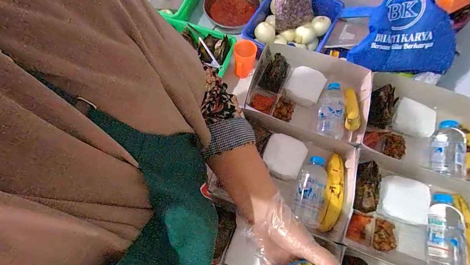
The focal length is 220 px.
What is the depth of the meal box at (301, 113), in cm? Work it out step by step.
Edge pixels: (253, 74), (369, 108)
True span ~ 31.0 cm
Span in pixels = sqrt((369 - 253)**2 + (108 - 74)**2) = 121 px
Depth = focal length * true span / span in pixels = 220 * 31.0 / 121 = 56.4 cm
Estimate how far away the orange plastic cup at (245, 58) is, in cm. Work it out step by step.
Edge pixels: (247, 39), (240, 78)
True span ~ 15.3 cm
Span in pixels = sqrt((247 - 240)**2 + (78 - 39)**2) = 40 px
Depth = focal length * true span / span in pixels = 220 * 15.3 / 40 = 84.2 cm
